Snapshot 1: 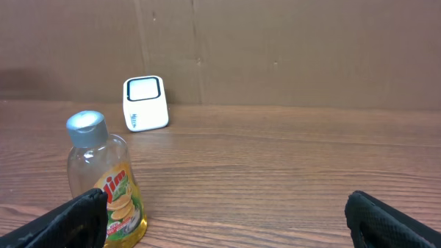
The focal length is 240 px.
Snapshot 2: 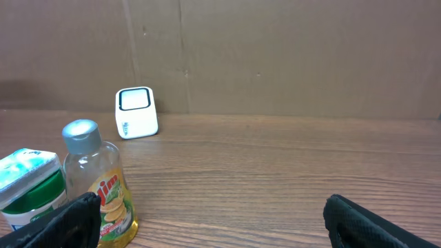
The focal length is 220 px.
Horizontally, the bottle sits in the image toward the left.
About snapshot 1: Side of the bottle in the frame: left.
